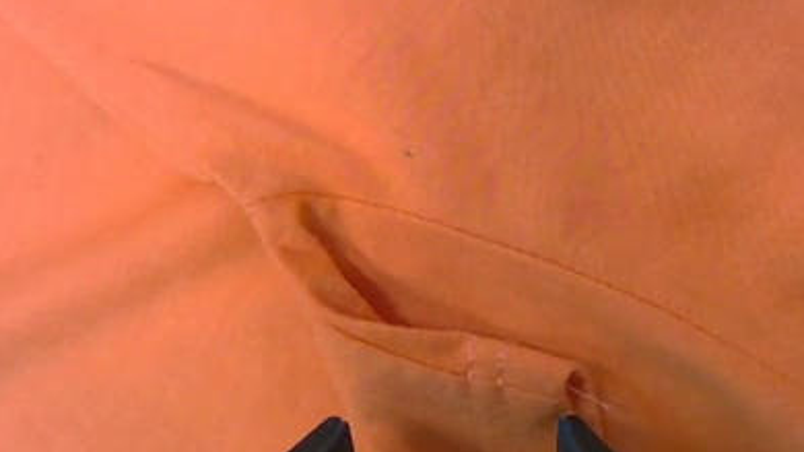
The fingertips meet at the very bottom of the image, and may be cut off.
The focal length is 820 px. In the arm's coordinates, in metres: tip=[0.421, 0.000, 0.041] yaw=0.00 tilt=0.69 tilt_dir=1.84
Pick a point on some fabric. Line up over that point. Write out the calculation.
Fabric: pixel (450, 139)
Where the gripper would land: (464, 419)
Offset right in the picture ≈ -0.002 m
Offset up in the picture ≈ 0.053 m
Picture right, in the arm's axes = (cos(yaw), sin(yaw)) = (cos(0.00), sin(0.00)) = (1.000, 0.000)
Picture up, in the arm's axes = (-sin(yaw), cos(yaw)) = (0.000, 1.000)
Move = offset right × picture right + offset up × picture up = -0.002 × (1.000, 0.000) + 0.053 × (0.000, 1.000) = (-0.002, 0.053) m
New position = tip + move = (0.421, 0.000) + (-0.002, 0.053) = (0.419, 0.053) m
Length of the move = √((-0.002)² + 0.053²) = 0.053 m
Lined up to begin with (within 0.02 m)? 0.053 ≥ 0.02, so no
